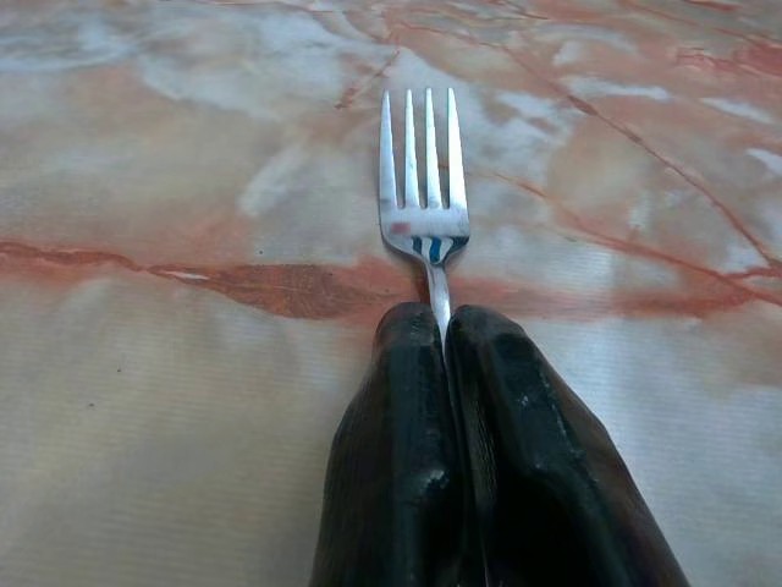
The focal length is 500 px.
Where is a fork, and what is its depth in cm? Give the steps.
Position in the image: (430, 232)
Edges: (380, 221), (467, 216)
Apparent size = √((467 - 380)² + (221 - 216)²) = 87 px
Real size ≈ 2.3 cm
Distance = focal length × real size / apparent size = 500 × 2.3 / 87 = 13.2 cm
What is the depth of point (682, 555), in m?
0.08
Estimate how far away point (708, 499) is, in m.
0.09
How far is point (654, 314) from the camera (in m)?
0.12
